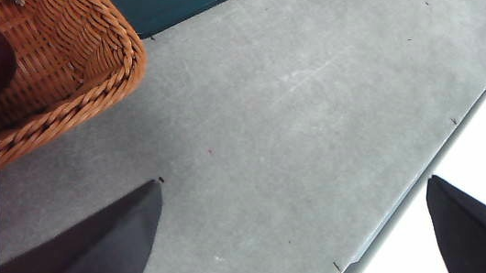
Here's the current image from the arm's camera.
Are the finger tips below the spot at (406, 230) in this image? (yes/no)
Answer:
no
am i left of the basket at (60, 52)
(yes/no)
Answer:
no
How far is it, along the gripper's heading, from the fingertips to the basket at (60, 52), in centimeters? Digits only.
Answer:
19.7
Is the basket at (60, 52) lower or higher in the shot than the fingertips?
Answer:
higher
